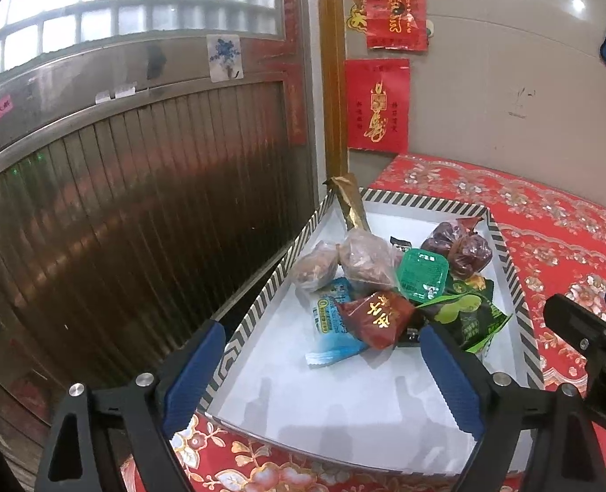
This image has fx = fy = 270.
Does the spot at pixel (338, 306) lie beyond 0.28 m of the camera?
no
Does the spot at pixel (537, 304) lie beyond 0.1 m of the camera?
yes
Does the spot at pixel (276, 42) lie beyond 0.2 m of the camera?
yes
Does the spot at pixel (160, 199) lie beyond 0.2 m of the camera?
yes
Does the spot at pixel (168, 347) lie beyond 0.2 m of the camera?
yes
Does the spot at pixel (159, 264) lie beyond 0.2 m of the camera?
yes
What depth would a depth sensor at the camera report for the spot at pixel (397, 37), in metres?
0.496
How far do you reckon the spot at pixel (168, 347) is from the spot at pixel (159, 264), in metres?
0.158
